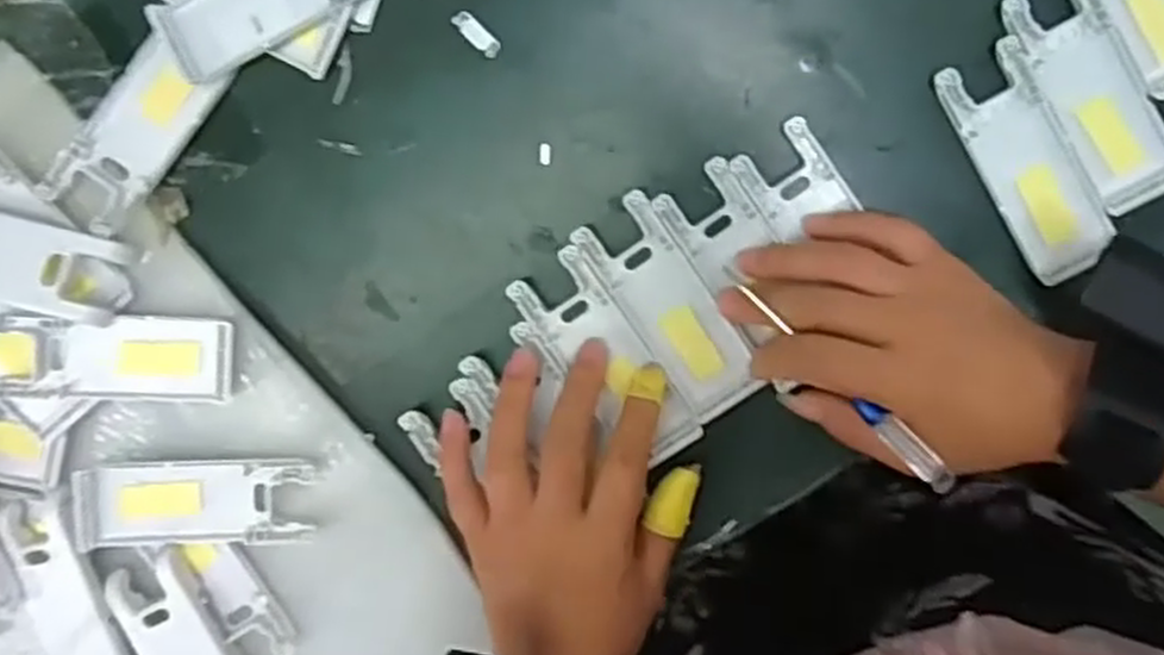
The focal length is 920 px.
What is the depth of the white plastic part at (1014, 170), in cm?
40.5
